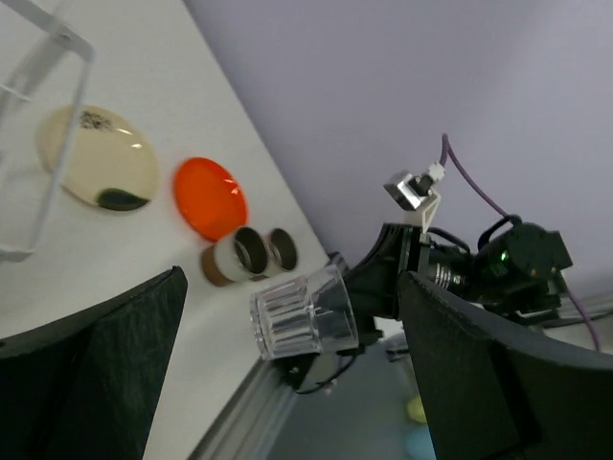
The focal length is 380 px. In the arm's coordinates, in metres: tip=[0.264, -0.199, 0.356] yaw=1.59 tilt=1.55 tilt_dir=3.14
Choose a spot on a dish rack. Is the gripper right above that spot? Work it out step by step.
Dish rack: at (60, 40)
Where the gripper would land: left of the picture
Gap right in the picture ≈ -0.109 m (as if seen from straight overhead; perspective puts the point's pixel right of the landing spot)
Gap up in the picture ≈ 0.166 m
Picture right, in the arm's axes = (cos(yaw), sin(yaw)) = (cos(1.59), sin(1.59)) = (-0.019, 1.000)
Picture up, in the arm's axes = (-sin(yaw), cos(yaw)) = (-1.000, -0.019)
Move = gap right · picture right + gap up · picture up = -0.109 · (-0.019, 1.000) + 0.166 · (-1.000, -0.019) = (-0.164, -0.112) m
Goal = tip + move = (0.264, -0.199) + (-0.164, -0.112) = (0.100, -0.311) m
Distance to move = √((-0.164)² + (-0.112)²) = 0.199 m
Lined up (within 0.02 m)? 0.199 ≥ 0.02, so no
